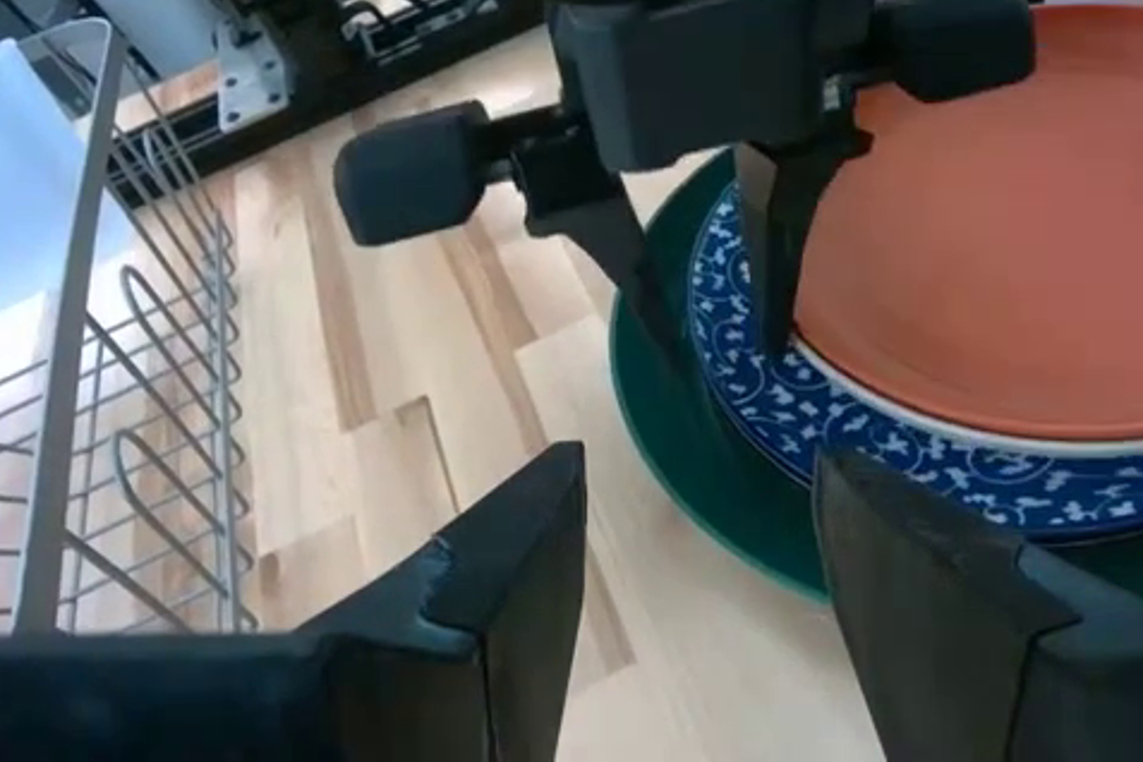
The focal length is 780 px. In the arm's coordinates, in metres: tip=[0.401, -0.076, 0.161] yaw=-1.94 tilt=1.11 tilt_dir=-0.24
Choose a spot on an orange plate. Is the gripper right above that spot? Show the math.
Orange plate: at (1096, 271)
Spot straight below the gripper: below the picture
Gap right in the picture ~ 0.119 m
Gap up in the picture ~ 0.128 m
Picture right, in the arm's axes = (cos(yaw), sin(yaw)) = (cos(-1.94), sin(-1.94)) = (-0.361, -0.933)
Picture up, in the arm's axes = (-sin(yaw), cos(yaw)) = (0.933, -0.361)
Move = gap right * picture right + gap up * picture up = 0.119 * (-0.361, -0.933) + 0.128 * (0.933, -0.361) = (0.076, -0.157) m
New position = tip + move = (0.401, -0.076) + (0.076, -0.157) = (0.477, -0.233) m
Distance to move = sqrt(0.076**2 + (-0.157)**2) = 0.174 m
Lined up (within 0.02 m)? 0.174 >= 0.02, so no
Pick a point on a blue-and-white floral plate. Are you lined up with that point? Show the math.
Blue-and-white floral plate: at (1060, 497)
Spot straight below the gripper: below the picture
Gap right in the picture ~ 0.084 m
Gap up in the picture ~ 0.056 m
Picture right, in the arm's axes = (cos(yaw), sin(yaw)) = (cos(-1.94), sin(-1.94)) = (-0.361, -0.933)
Picture up, in the arm's axes = (-sin(yaw), cos(yaw)) = (0.933, -0.361)
Move = gap right * picture right + gap up * picture up = 0.084 * (-0.361, -0.933) + 0.056 * (0.933, -0.361) = (0.022, -0.099) m
New position = tip + move = (0.401, -0.076) + (0.022, -0.099) = (0.423, -0.175) m
Distance to move = sqrt(0.022**2 + (-0.099)**2) = 0.101 m
Lined up (within 0.02 m)? 0.101 >= 0.02, so no
